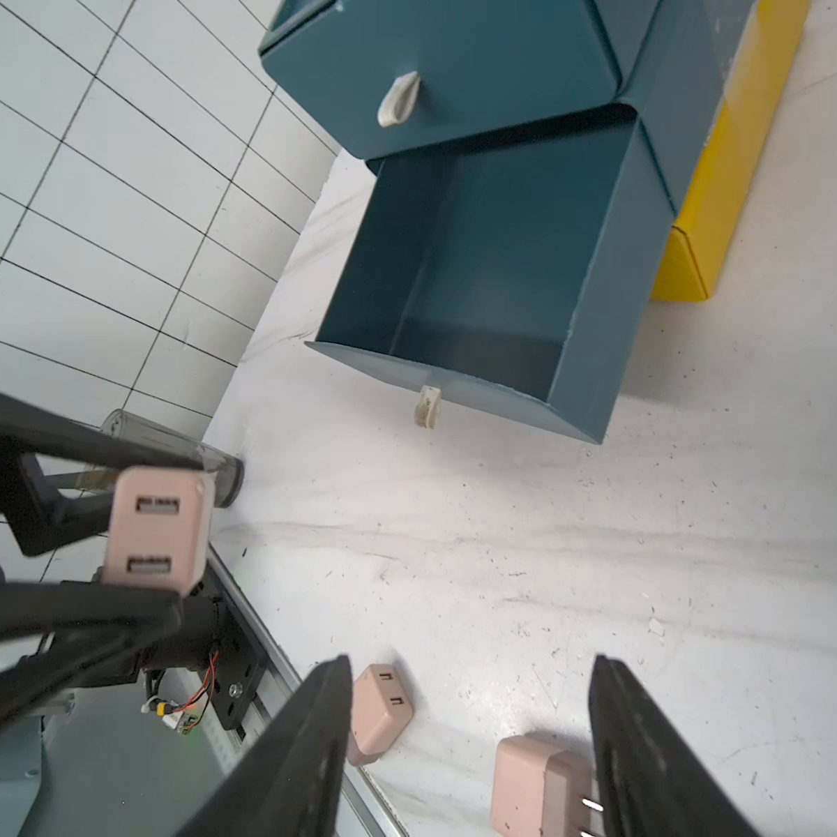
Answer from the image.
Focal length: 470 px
For the fingertips to be even with the yellow box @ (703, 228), the arm must advance 8.5 in.
In this image, the depth of the pinkish-beige plug @ (382, 707) is roughly 12.3 in.
The fingertips would draw even with the drawer @ (508, 248) after a forward move of 9.3 in.
To aim directly at the drawer @ (508, 248), the end effector must shift, in its own camera frame, up.
To center on the yellow box, the arm must translate right.
